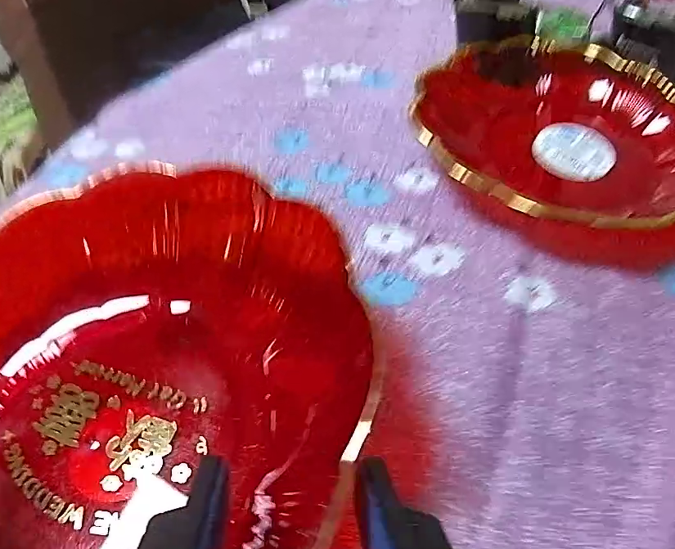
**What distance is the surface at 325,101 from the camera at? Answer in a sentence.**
The distance between the lens and the surface at 325,101 is 31 cm.

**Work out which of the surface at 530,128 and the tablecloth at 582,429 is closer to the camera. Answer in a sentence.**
Of the surface at 530,128 and the tablecloth at 582,429, the lower depth value goes to the tablecloth at 582,429.

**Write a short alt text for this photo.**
Two shiny red dishes with gold scalloped rims sit on a purple flowered cloth.

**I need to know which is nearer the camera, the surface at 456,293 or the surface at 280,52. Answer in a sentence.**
The nearer to the camera, of the surface at 456,293 and the surface at 280,52, is the surface at 456,293.

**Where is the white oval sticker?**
It is in the middle of the red dish at the upper right.

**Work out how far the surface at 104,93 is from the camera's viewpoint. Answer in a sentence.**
The camera is separated from the surface at 104,93 by 120 cm.

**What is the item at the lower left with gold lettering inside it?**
A red wedding dish

